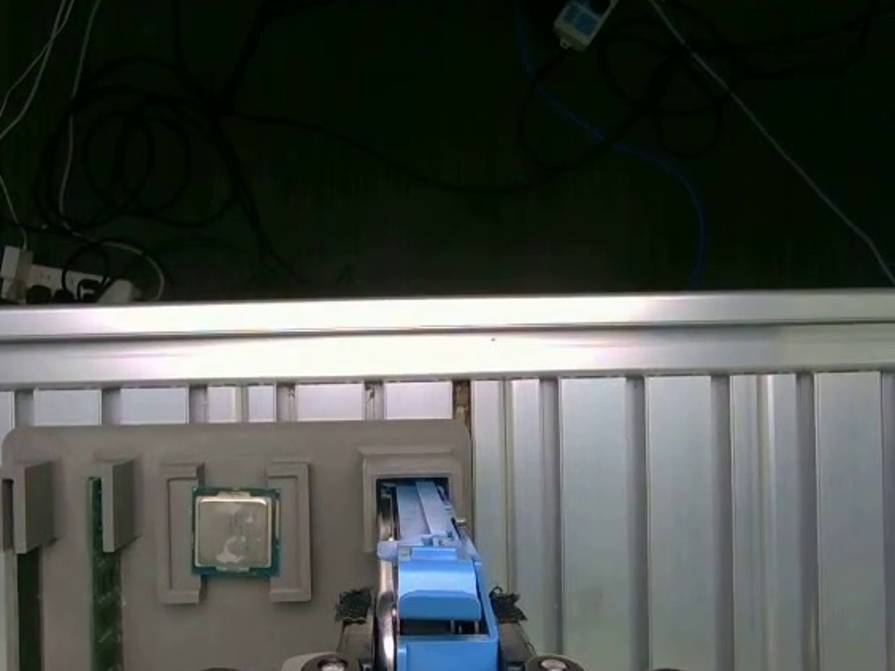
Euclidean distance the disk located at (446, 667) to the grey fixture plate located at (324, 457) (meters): 0.155
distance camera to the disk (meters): 0.126
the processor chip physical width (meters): 0.036
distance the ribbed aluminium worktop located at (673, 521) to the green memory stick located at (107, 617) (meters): 0.250
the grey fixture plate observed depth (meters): 0.273
